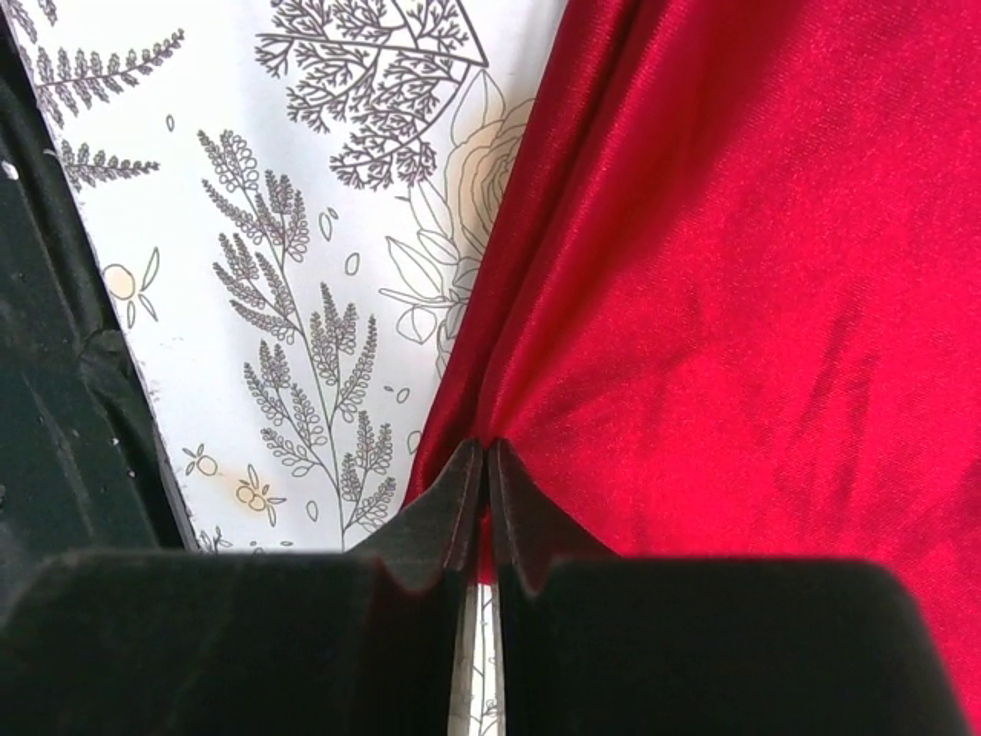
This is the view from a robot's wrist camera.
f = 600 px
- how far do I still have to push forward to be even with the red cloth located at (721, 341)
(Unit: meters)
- About 0.015 m.
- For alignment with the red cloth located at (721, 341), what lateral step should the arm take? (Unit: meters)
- Right by 0.055 m.
